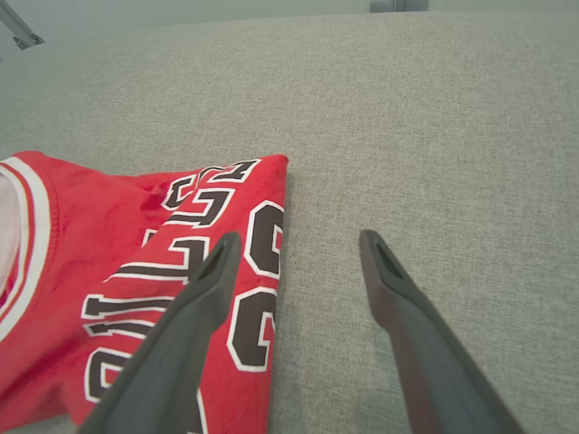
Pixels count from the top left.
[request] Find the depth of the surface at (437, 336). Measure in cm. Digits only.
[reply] 6.8
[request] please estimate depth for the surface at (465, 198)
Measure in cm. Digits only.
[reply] 17.6
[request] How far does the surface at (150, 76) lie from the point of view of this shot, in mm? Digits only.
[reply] 307
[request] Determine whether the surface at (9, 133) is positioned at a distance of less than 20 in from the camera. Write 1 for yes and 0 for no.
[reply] 1
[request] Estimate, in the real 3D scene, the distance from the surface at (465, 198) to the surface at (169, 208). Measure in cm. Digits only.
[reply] 18.5
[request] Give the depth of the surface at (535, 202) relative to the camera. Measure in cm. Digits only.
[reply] 16.8
